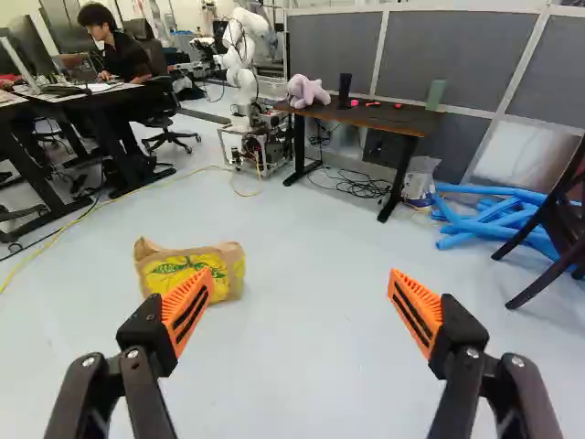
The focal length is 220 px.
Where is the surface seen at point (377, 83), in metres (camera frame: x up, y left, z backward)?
(1.026, -0.535, -1.522)

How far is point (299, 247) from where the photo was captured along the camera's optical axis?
1.330 metres

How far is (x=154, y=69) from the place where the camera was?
182.8 centimetres

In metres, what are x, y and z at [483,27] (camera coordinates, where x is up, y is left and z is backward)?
(1.035, -0.938, -1.059)

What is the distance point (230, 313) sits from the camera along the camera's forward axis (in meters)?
1.026

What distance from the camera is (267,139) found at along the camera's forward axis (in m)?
1.741

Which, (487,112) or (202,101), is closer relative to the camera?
(487,112)

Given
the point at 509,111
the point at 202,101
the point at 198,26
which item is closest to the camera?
the point at 509,111

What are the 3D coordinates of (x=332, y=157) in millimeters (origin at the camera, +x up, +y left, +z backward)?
(674, -293, -2054)

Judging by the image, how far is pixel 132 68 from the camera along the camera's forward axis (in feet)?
5.410

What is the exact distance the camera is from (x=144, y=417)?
3.14 inches

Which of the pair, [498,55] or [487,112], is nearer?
[498,55]

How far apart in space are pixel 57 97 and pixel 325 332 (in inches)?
78.76

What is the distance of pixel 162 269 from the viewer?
93.4 centimetres

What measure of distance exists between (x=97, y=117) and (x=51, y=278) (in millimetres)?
1039

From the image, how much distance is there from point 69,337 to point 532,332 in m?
2.040

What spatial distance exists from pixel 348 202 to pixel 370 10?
1220 millimetres

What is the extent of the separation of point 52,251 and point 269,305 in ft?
4.732

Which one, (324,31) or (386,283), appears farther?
(324,31)

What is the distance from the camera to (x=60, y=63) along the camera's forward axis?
134.5 centimetres

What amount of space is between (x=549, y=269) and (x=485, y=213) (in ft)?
1.893

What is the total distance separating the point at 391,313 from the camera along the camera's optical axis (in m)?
1.003

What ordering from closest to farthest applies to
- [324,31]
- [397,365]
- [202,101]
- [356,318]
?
[397,365]
[356,318]
[324,31]
[202,101]
